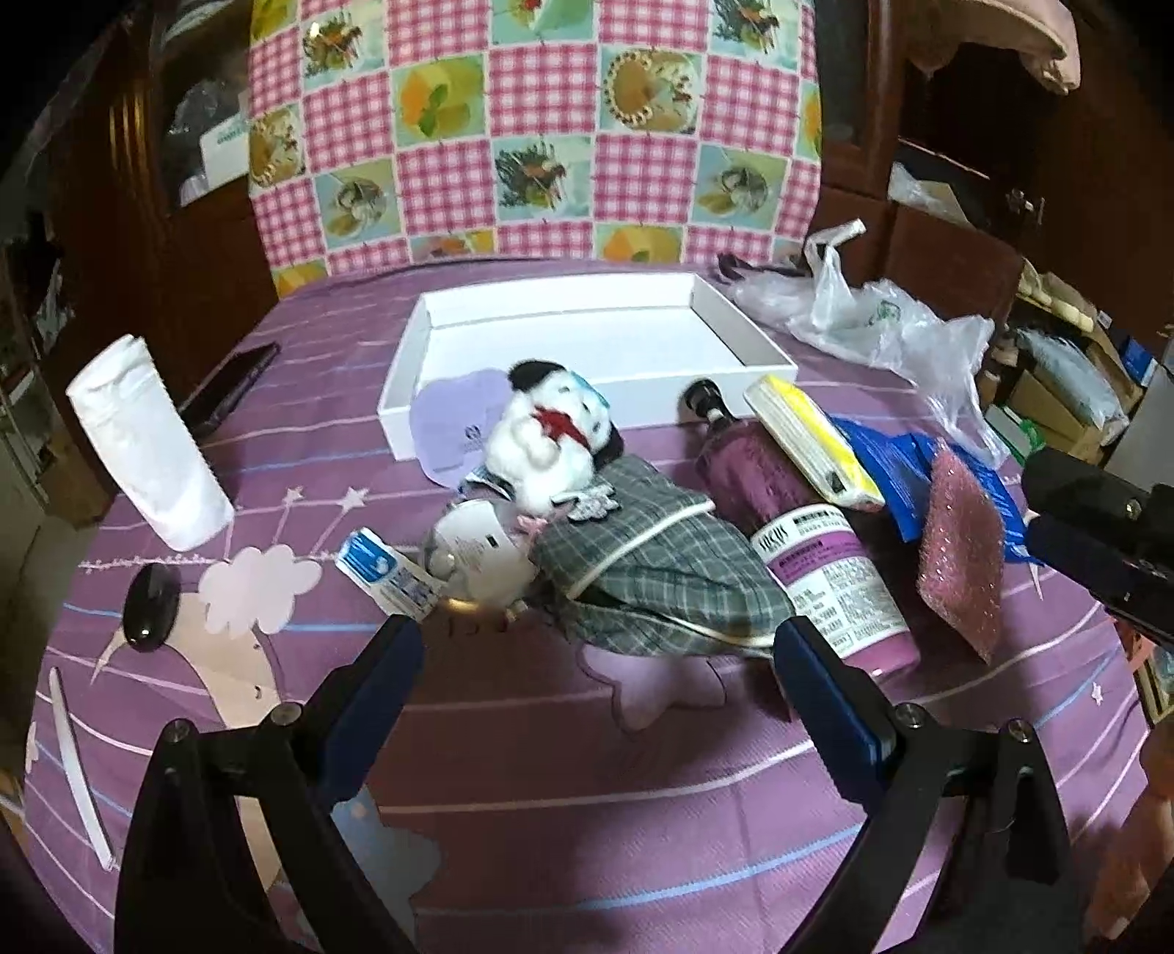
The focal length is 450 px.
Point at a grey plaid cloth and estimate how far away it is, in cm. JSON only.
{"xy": [695, 577], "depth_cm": 14.6}
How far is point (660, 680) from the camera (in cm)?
17.0
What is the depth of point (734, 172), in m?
0.440
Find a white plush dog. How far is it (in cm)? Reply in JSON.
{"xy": [552, 435], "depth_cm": 19.9}
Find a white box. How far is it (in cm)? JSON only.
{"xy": [642, 336], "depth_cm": 37.5}
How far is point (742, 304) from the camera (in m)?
0.396
